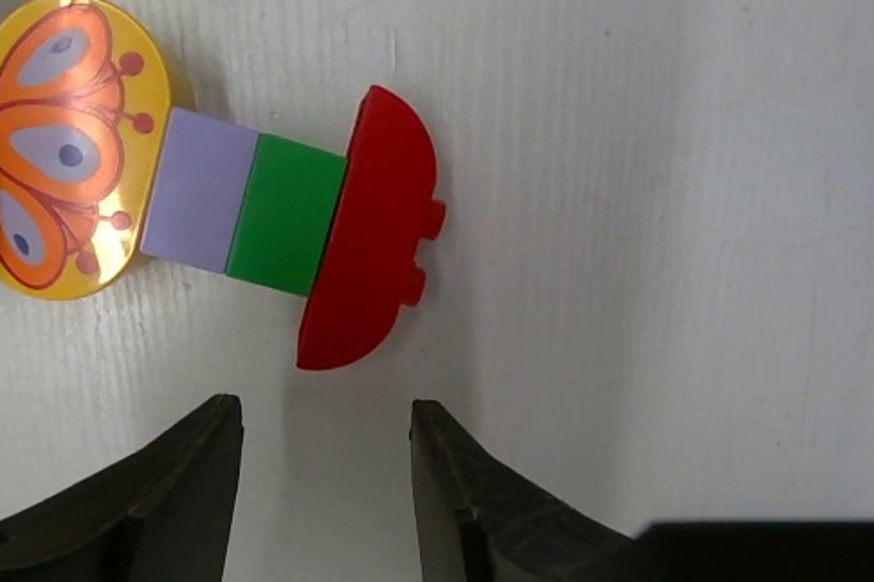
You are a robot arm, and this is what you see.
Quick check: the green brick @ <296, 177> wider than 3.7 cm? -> No
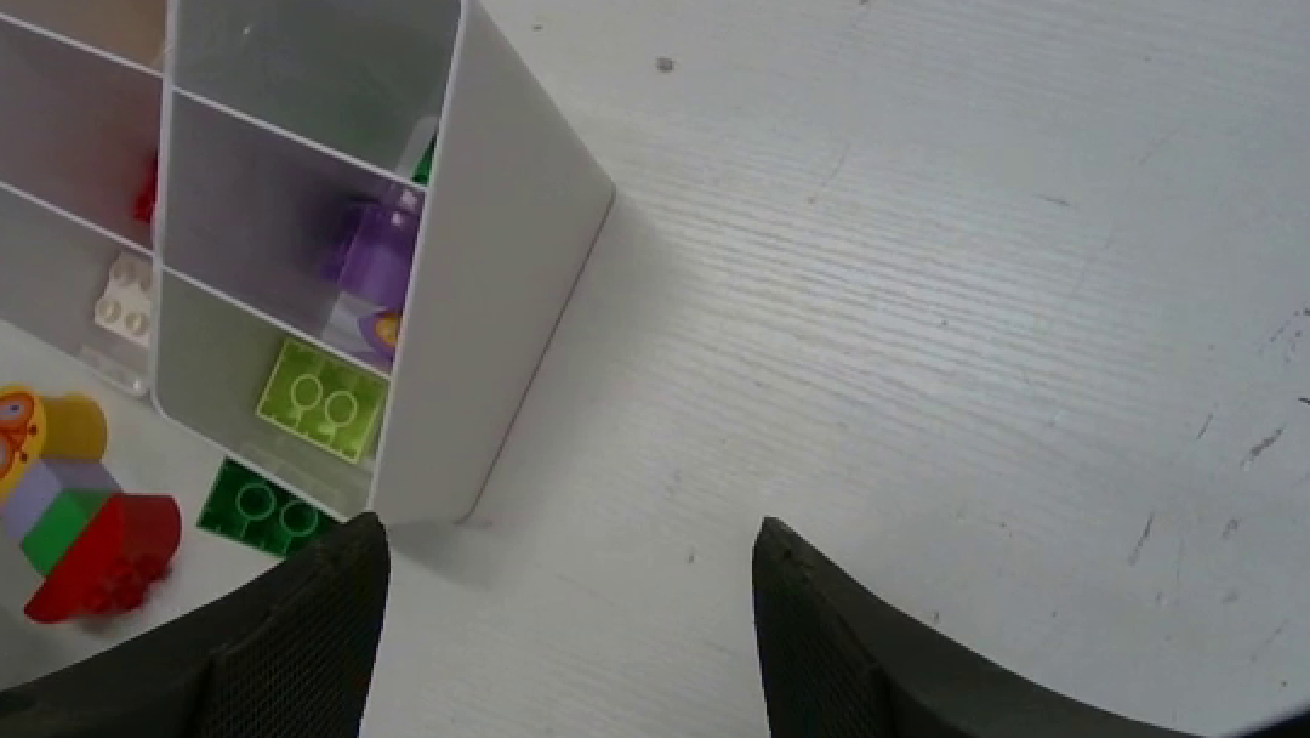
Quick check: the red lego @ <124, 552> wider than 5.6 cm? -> No
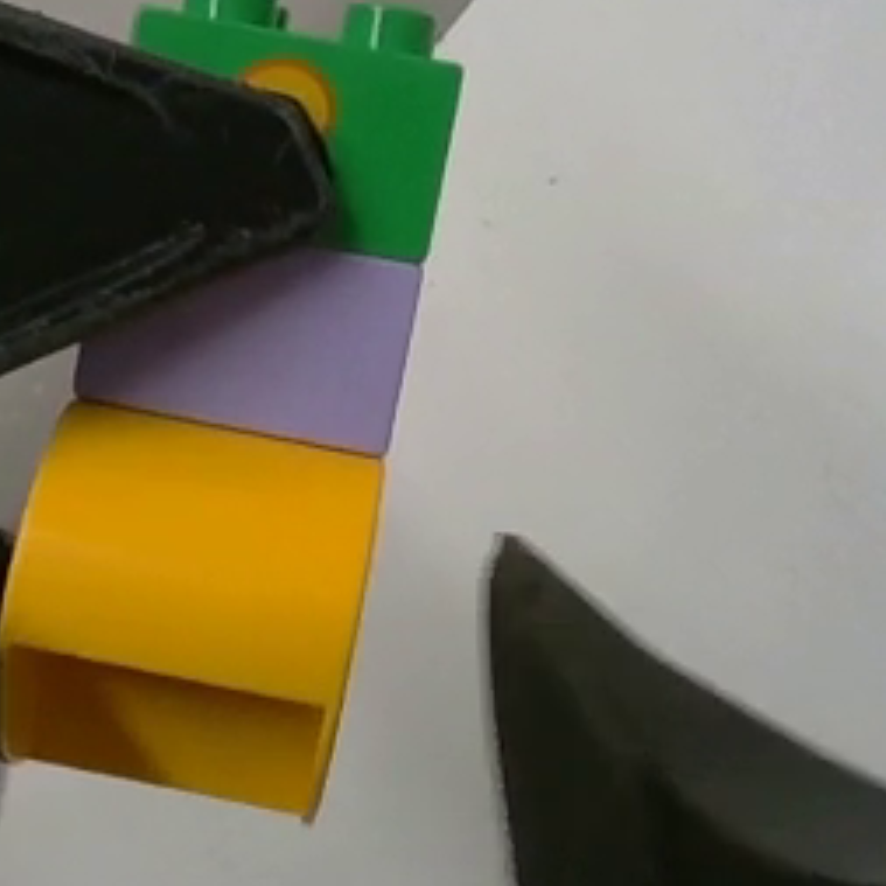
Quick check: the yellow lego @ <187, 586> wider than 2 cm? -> Yes
